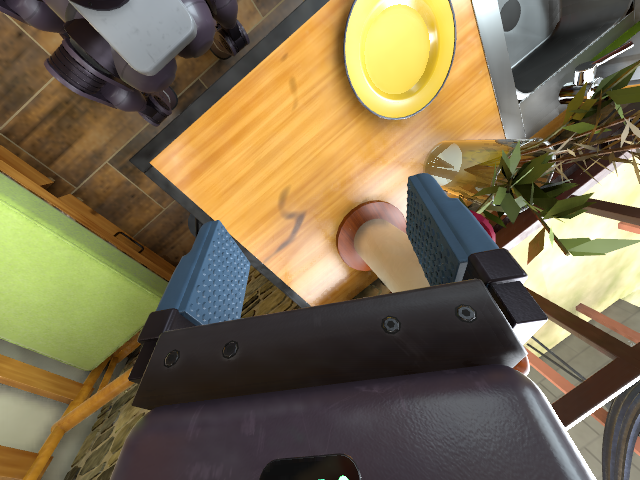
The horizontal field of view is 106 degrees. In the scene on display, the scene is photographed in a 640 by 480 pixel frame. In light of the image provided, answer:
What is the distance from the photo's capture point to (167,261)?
53.37 inches

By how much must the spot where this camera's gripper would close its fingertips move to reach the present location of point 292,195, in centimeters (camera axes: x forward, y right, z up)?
(32.2, -5.1, 7.6)

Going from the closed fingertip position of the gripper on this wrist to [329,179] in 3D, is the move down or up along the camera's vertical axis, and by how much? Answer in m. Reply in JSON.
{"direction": "up", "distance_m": 0.108}

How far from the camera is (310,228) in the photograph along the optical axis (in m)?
0.49

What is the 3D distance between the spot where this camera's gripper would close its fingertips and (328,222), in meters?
0.37

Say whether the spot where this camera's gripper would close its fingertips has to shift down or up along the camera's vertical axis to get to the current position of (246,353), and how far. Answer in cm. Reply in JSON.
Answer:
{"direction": "down", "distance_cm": 3.8}

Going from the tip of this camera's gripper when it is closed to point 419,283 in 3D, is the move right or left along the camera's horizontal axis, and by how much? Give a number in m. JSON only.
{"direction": "right", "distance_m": 0.134}

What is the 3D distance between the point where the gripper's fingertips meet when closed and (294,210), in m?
0.34

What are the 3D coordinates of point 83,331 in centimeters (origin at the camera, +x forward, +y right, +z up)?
(96.4, -94.8, -36.7)

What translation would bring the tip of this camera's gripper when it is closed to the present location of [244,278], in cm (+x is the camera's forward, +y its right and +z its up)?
(0.5, -4.2, -2.9)

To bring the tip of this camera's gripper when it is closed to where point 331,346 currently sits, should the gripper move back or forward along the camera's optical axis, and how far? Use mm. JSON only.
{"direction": "back", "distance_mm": 72}

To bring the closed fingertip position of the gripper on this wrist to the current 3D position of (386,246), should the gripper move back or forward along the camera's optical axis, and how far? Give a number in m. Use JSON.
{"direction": "forward", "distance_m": 0.277}

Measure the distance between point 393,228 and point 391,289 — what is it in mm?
124

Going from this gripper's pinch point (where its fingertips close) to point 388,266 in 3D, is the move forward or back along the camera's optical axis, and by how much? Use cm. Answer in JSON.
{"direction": "forward", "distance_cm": 25.3}

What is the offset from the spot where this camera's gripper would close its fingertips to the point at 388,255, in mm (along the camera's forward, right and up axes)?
(262, 113, -33)

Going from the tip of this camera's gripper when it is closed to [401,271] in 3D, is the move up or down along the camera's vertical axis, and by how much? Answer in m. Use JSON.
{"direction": "down", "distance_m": 0.054}

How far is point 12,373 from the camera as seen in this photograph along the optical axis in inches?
34.56

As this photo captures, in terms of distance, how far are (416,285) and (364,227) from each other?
189mm

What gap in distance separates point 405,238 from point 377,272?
0.07 meters

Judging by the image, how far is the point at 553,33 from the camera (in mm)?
571
